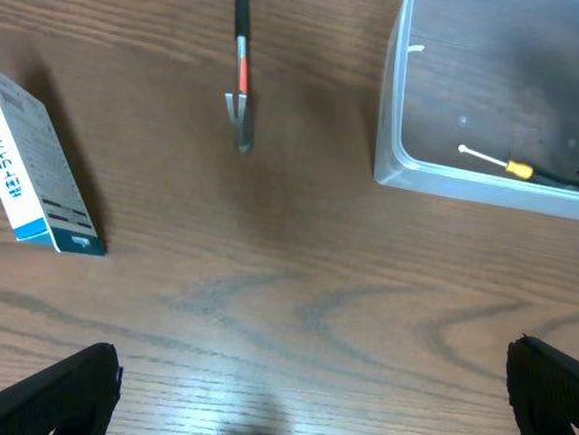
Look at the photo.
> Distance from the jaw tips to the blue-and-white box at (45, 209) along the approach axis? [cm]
16.6
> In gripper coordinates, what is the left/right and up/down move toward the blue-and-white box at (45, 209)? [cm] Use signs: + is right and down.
[-18.1, 3.8]
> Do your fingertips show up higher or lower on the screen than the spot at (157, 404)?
higher
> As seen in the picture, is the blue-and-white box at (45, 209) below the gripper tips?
no
